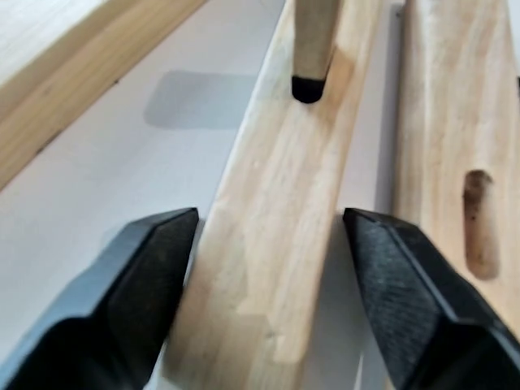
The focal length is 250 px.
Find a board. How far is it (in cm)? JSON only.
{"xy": [240, 332], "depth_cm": 7.1}
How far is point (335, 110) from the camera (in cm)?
9.2
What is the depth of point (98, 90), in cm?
12.2
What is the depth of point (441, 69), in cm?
11.0
